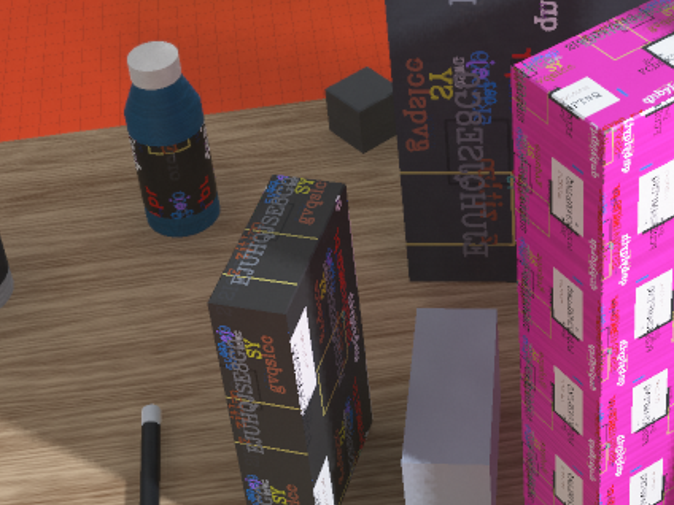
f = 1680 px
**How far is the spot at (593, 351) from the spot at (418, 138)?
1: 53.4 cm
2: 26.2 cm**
2: 26.2 cm

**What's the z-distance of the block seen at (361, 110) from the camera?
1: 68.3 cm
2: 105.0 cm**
2: 105.0 cm

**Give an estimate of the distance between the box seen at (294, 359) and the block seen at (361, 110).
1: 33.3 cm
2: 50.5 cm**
1: 33.3 cm

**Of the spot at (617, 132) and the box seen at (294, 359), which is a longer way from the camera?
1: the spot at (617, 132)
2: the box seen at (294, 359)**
2: the box seen at (294, 359)

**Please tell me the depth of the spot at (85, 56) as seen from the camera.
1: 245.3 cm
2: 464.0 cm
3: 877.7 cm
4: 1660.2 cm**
1: 245.3 cm

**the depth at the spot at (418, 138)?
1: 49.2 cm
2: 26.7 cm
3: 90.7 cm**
3: 90.7 cm

